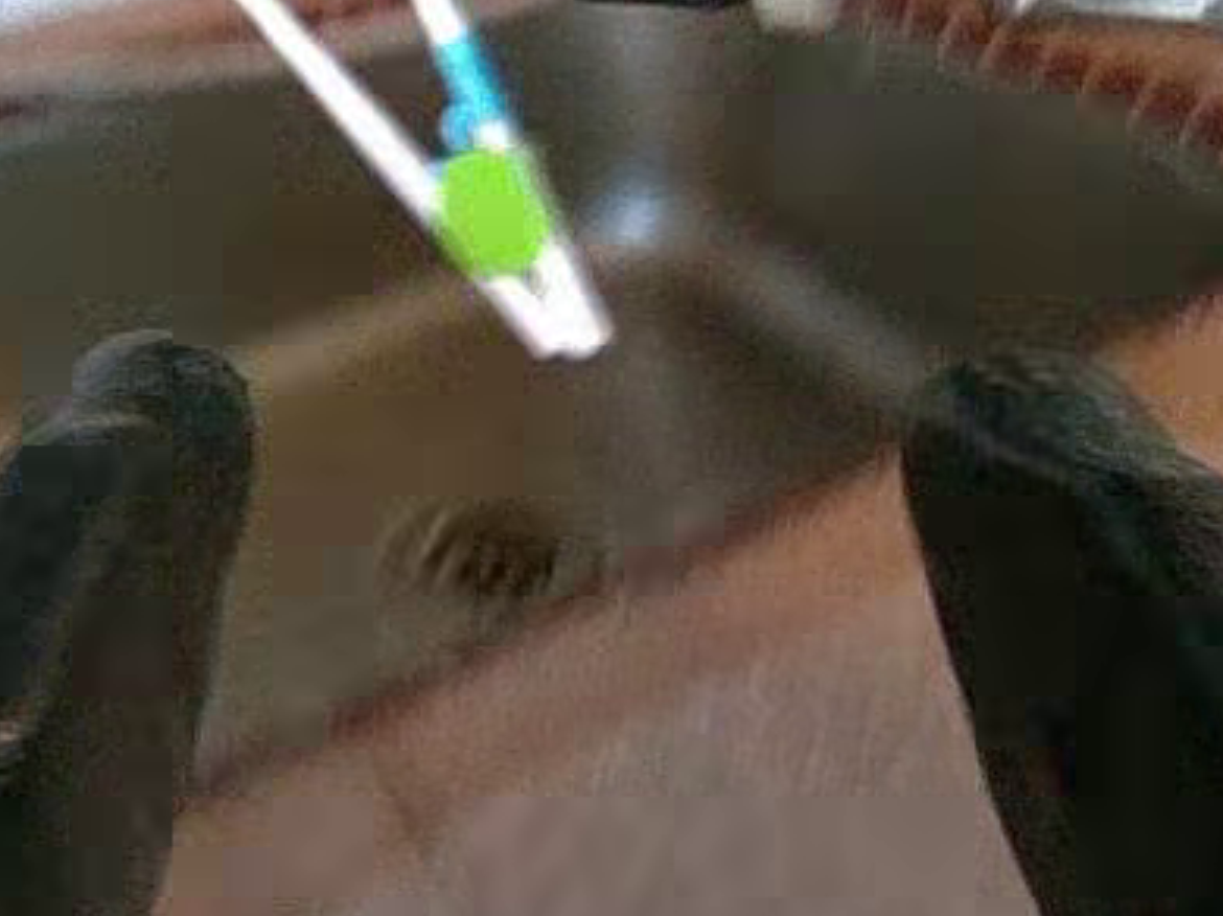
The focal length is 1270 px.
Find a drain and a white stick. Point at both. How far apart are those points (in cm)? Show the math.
Drain: at (506, 563), depth ≈ 47.1 cm
White stick: at (337, 92), depth ≈ 50.4 cm
Difference in the image plane ≈ 19.3 cm
Depth difference = 50.4 − 47.1 = 3.3 cm
Straight-line distance = √(difference in the image plane² + depth difference²) = √(19.3² + 3.3²) = 19.6 cm
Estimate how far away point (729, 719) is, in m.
0.201
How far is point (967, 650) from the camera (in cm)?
9.1
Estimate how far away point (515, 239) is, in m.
0.257
